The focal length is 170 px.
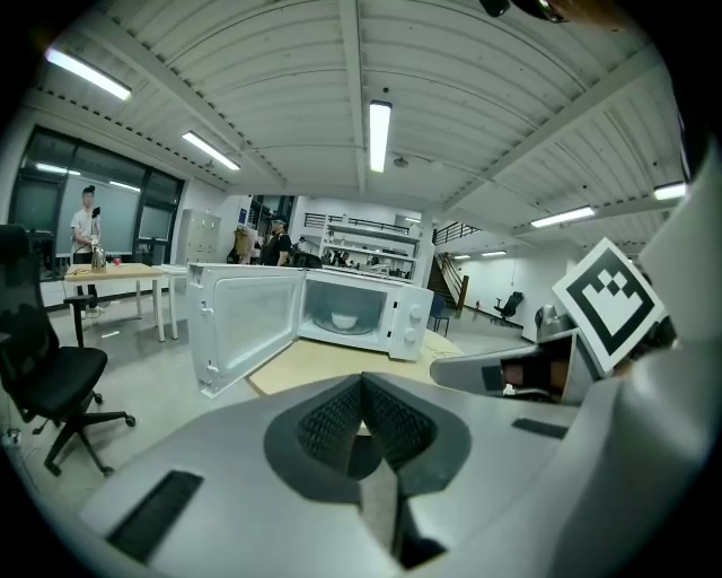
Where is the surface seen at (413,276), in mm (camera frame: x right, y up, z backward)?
(1157, 283, -3591)

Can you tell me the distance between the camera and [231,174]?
2975 millimetres

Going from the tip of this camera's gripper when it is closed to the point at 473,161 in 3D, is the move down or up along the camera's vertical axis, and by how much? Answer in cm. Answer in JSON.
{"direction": "up", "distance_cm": 190.3}

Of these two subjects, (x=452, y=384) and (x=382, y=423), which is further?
(x=452, y=384)

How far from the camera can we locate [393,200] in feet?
11.620

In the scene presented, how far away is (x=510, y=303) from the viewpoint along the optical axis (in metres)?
4.056

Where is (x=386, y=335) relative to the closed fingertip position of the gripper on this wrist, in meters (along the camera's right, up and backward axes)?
(0.083, -0.108, -0.463)

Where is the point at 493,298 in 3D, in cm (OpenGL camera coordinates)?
(417.6, -29.7, -455.2)

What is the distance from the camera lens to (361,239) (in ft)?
11.801

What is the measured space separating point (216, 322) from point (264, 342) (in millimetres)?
188

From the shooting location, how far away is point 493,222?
3418 mm

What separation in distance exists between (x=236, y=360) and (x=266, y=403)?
0.336 metres

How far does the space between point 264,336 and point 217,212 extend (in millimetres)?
5027

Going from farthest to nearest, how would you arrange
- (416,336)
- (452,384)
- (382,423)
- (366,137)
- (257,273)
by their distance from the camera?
(366,137), (416,336), (257,273), (452,384), (382,423)

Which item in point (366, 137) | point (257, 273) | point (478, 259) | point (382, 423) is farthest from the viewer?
point (478, 259)

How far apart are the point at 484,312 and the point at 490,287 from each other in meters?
0.808

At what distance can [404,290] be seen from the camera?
524mm

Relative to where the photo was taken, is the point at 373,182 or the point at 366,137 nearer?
the point at 366,137

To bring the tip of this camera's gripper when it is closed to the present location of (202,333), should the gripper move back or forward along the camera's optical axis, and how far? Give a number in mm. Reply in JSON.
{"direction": "forward", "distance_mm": 109}

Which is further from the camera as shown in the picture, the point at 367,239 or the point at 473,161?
the point at 367,239

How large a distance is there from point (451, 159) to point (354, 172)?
1758mm

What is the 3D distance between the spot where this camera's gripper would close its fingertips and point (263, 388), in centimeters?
34.9

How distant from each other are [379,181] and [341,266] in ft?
6.369

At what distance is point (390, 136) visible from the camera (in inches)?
71.61

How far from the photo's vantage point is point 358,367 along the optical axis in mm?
488

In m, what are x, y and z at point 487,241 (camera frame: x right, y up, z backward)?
(3.916, 1.474, -4.423)

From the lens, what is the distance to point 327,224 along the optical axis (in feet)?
10.497
